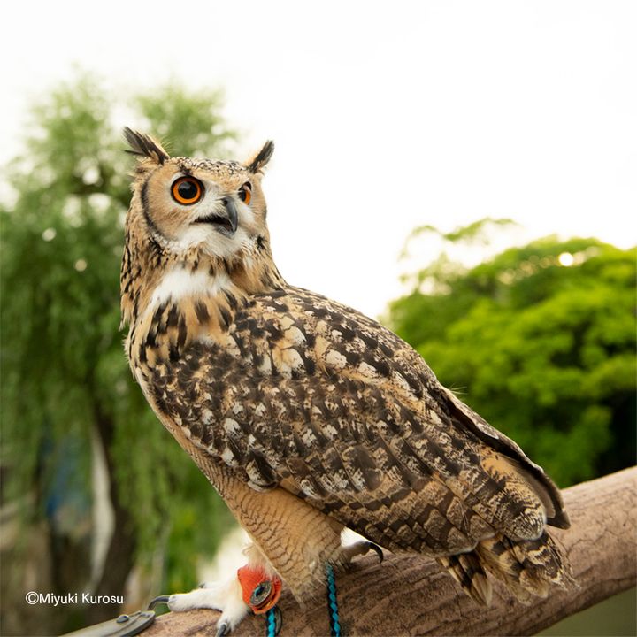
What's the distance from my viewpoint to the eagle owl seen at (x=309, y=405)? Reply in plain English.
0.788 metres.
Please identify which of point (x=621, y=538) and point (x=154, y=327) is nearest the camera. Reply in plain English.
Should be point (x=154, y=327).
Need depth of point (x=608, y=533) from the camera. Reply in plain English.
Around 1.032 metres.
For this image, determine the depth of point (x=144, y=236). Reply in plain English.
It's roughly 0.839 metres from the lens.
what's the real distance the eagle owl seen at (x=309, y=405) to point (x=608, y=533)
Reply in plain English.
approx 0.435 metres
